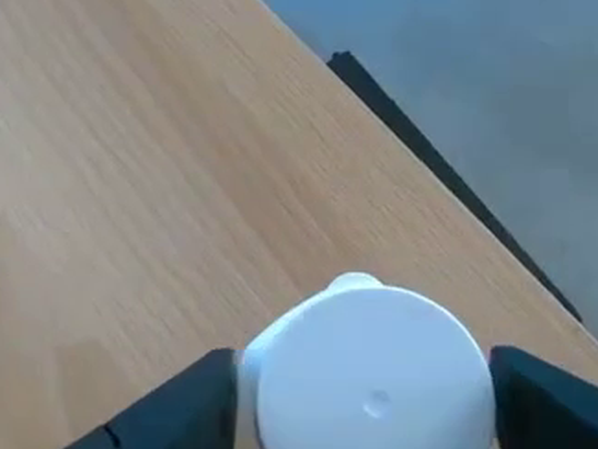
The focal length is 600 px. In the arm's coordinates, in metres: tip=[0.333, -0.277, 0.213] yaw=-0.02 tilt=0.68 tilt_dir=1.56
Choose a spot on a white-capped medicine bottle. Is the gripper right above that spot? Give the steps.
White-capped medicine bottle: pixel (368, 400)
Where the gripper would land: (372, 371)
Offset right in the image ≈ -0.002 m
Offset up in the image ≈ -0.007 m
Image right, in the arm's axes = (cos(yaw), sin(yaw)) = (cos(-0.02), sin(-0.02)) = (1.000, -0.020)
Image up, in the arm's axes = (-sin(yaw), cos(yaw)) = (0.020, 1.000)
Move = offset right × image right + offset up × image up = -0.002 × (1.000, -0.020) + (-0.007) × (0.020, 1.000) = (-0.002, -0.007) m
New position = tip + move = (0.333, -0.277) + (-0.002, -0.007) = (0.331, -0.284) m
Length of the move = √((-0.002)² + (-0.007)²) = 0.007 m
Lined up (within 0.02 m)? 0.007 < 0.02, so yes
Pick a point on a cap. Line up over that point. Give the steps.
Cap: pixel (267, 407)
Where the gripper would land: (372, 371)
Offset right in the image ≈ -0.018 m
Offset up in the image ≈ -0.008 m
Image right, in the arm's axes = (cos(yaw), sin(yaw)) = (cos(-0.02), sin(-0.02)) = (1.000, -0.020)
Image up, in the arm's axes = (-sin(yaw), cos(yaw)) = (0.020, 1.000)
Move = offset right × image right + offset up × image up = -0.018 × (1.000, -0.020) + (-0.008) × (0.020, 1.000) = (-0.018, -0.008) m
New position = tip + move = (0.333, -0.277) + (-0.018, -0.008) = (0.315, -0.285) m
Length of the move = √((-0.018)² + (-0.008)²) = 0.01970 m
Lined up before the move (within 0.02 m)? 0.01970 < 0.02, so yes
